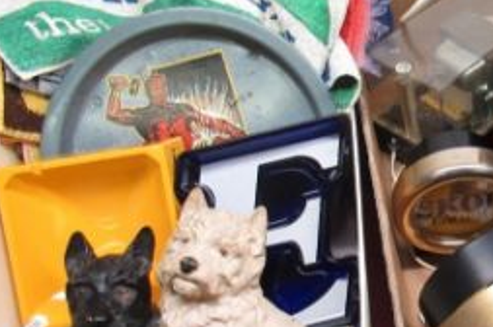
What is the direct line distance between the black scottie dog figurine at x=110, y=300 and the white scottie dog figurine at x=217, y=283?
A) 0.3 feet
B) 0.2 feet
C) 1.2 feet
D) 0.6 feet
A)

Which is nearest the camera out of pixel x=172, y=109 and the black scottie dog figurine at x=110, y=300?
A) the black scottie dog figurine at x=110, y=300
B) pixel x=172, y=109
A)

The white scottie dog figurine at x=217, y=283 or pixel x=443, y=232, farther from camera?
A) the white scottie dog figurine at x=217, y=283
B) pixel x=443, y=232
B)

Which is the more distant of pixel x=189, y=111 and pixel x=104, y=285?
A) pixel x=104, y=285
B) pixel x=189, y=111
B)

